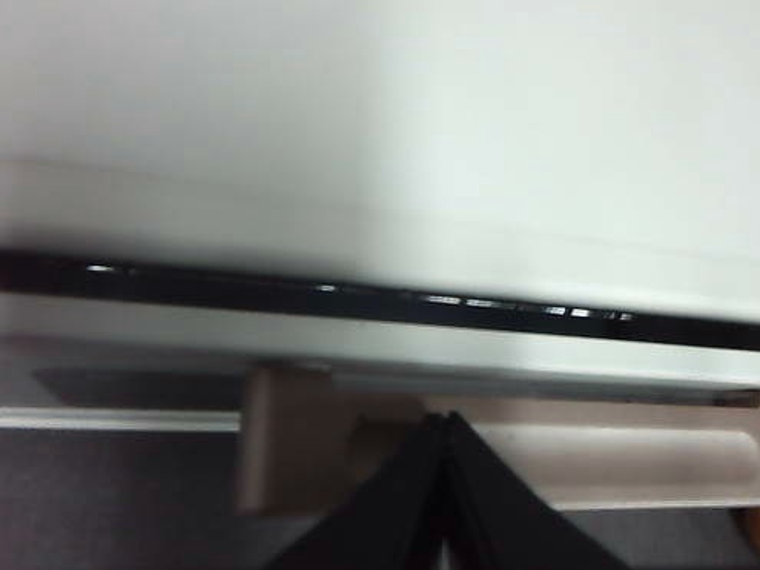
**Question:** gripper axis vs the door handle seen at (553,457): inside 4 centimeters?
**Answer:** Yes

